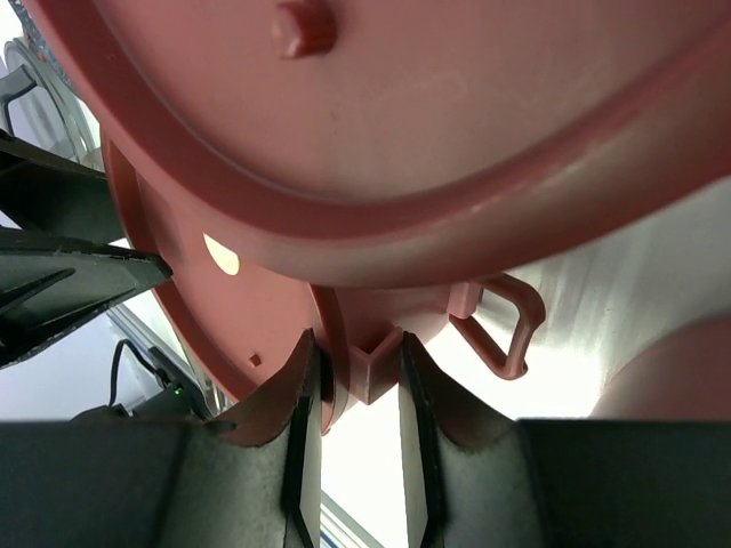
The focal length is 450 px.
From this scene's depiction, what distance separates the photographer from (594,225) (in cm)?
6.1

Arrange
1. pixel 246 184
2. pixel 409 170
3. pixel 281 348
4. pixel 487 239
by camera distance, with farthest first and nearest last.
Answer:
pixel 281 348
pixel 246 184
pixel 409 170
pixel 487 239

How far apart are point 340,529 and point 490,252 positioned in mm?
403

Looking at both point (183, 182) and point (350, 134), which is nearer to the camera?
point (350, 134)

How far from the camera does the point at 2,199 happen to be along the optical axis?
213 mm

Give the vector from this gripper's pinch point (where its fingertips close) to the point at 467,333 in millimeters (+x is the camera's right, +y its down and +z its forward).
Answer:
(37, 0, 10)

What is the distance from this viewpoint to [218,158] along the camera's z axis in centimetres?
12.9

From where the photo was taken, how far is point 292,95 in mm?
104

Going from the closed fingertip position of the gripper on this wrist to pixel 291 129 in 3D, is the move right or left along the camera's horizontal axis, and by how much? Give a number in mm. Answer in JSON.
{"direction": "left", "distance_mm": 17}

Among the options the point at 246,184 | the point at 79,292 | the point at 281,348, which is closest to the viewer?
the point at 246,184

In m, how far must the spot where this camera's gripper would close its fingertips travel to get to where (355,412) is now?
0.151

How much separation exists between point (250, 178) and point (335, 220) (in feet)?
0.122

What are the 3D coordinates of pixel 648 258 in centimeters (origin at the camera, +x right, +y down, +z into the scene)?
(7.7, -0.6, 12.3)

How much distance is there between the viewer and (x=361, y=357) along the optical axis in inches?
4.84

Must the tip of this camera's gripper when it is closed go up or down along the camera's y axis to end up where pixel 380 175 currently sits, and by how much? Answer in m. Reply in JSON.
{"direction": "up", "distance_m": 0.041}

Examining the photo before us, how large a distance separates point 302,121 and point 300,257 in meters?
0.033

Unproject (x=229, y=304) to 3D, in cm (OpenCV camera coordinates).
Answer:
(-5.9, 1.1, 18.6)

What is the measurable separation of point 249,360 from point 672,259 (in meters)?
0.157

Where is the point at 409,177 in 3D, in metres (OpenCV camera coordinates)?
(0.008, -0.020, 0.090)

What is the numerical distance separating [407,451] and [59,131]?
1.573ft

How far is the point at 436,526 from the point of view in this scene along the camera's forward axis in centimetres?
7.0

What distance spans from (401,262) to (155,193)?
5.77 inches

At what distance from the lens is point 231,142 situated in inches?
4.91

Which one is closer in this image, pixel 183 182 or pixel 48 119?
pixel 183 182

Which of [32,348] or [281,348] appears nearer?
[281,348]

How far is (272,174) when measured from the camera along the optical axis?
0.118m

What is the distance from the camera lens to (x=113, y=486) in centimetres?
3.1
